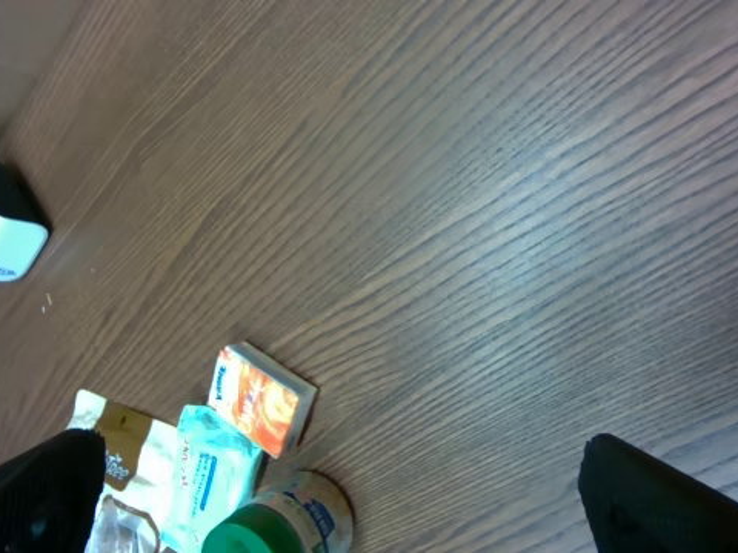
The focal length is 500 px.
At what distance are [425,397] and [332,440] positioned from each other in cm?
8.1

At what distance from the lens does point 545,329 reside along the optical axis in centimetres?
29.1

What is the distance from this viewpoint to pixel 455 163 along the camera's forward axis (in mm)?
310

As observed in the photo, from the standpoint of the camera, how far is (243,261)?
1.270 ft

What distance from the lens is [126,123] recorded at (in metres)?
0.440

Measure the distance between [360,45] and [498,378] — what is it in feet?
0.772

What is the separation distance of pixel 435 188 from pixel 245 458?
0.794ft

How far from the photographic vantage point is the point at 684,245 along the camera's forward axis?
0.260 meters

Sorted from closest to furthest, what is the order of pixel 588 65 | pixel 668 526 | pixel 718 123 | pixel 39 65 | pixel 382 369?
pixel 668 526 < pixel 718 123 < pixel 588 65 < pixel 382 369 < pixel 39 65

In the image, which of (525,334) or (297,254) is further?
(297,254)

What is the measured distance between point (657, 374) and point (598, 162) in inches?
4.59

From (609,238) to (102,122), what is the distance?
1.445 ft

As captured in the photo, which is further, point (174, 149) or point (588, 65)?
point (174, 149)

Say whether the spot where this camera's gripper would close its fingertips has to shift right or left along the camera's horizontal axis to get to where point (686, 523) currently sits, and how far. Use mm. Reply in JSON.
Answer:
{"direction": "right", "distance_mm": 48}

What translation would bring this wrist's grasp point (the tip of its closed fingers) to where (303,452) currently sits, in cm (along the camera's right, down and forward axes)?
(-4.4, 9.7, 27.5)

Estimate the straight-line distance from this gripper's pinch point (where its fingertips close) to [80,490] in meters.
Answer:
0.047

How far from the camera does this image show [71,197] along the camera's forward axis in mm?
480

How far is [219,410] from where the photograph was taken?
14.59 inches

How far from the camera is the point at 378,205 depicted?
0.334 m

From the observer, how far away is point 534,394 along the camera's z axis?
0.968 ft

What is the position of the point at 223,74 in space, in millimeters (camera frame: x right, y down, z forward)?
(-115, -160, 388)

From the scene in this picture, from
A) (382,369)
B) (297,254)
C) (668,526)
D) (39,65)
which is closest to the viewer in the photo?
(668,526)

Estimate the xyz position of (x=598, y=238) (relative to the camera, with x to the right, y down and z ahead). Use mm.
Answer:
(125, -20, 277)

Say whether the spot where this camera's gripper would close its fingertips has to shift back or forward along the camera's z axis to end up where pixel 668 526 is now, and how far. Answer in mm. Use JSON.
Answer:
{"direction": "back", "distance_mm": 22}

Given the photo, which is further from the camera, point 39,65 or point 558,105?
point 39,65

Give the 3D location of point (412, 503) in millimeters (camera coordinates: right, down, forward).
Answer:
(29, 151, 332)

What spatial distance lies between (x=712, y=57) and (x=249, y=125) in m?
0.291
